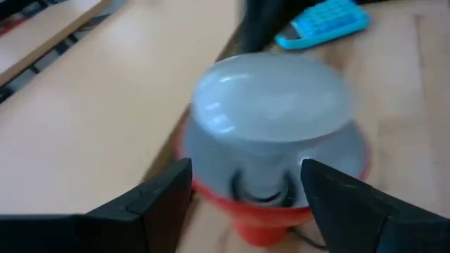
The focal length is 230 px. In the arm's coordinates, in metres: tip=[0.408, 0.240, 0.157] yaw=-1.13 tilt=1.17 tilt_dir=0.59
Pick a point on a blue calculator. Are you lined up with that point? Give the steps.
Blue calculator: at (335, 18)
Going straight down, the gripper lands at: (262, 199)
Gap right in the image ~ 0.151 m
Gap up in the image ~ 0.346 m
Image right, in the arm's axes = (cos(yaw), sin(yaw)) = (cos(-1.13), sin(-1.13)) = (0.427, -0.904)
Image up, in the arm's axes = (-sin(yaw), cos(yaw)) = (0.904, 0.427)
Move = gap right * image right + gap up * image up = 0.151 * (0.427, -0.904) + 0.346 * (0.904, 0.427) = (0.377, 0.011) m
New position = tip + move = (0.408, 0.240) + (0.377, 0.011) = (0.785, 0.251) m
Length of the move = sqrt(0.377**2 + 0.011**2) = 0.377 m
Lined up (within 0.02 m)? 0.377 >= 0.02, so no
